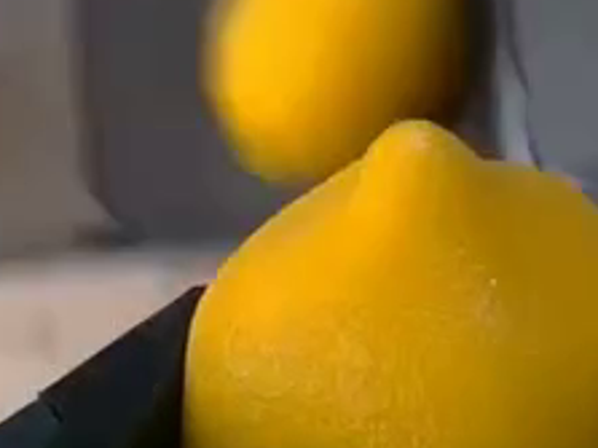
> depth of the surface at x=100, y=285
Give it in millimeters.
I'd estimate 281 mm.
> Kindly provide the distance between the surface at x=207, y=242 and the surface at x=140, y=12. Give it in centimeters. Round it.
I get 8 cm.
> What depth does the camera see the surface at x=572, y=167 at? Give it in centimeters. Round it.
Somewhere near 21 cm.
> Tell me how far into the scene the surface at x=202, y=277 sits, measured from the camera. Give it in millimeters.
That's 262 mm.
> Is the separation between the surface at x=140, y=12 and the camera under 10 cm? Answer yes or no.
No.
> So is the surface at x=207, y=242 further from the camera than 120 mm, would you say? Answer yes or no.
Yes.
